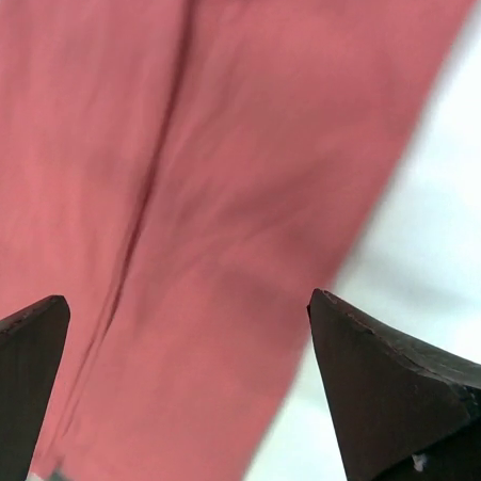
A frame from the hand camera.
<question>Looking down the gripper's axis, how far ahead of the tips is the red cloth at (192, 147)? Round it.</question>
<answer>9 cm</answer>
